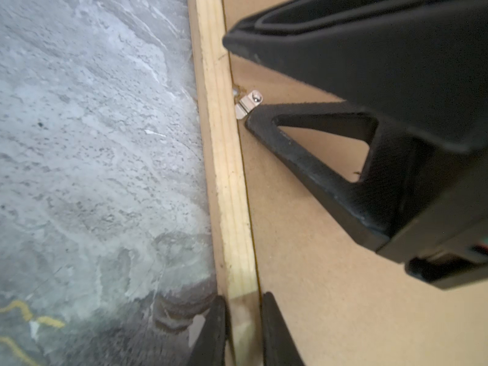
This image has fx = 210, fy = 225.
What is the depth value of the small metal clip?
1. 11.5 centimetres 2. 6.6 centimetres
1
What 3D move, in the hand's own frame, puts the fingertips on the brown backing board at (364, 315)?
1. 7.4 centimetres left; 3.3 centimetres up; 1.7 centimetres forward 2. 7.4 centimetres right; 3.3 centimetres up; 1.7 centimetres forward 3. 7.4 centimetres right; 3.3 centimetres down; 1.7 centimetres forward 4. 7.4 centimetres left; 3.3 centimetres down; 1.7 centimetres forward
3
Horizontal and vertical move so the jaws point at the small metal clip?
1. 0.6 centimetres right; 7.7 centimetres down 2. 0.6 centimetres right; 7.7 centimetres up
2
